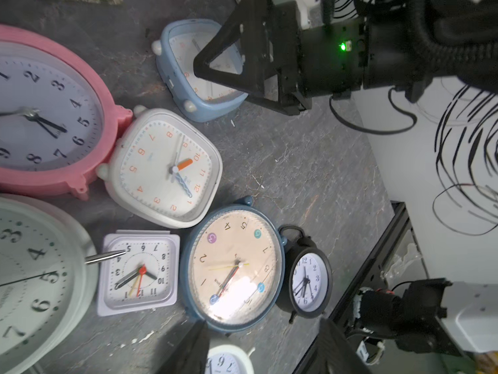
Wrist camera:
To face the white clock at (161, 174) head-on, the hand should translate 3.7 in left and 0.7 in up.
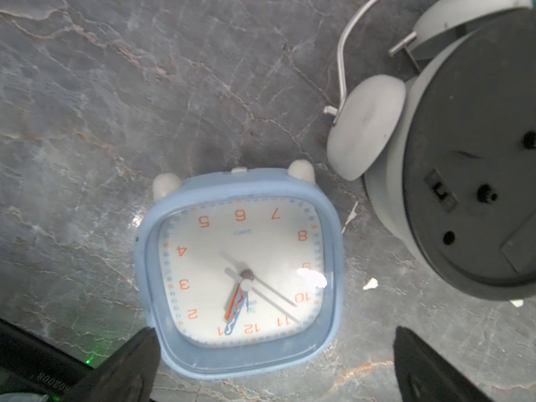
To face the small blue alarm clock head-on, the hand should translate 0.6 in left and 0.5 in up.
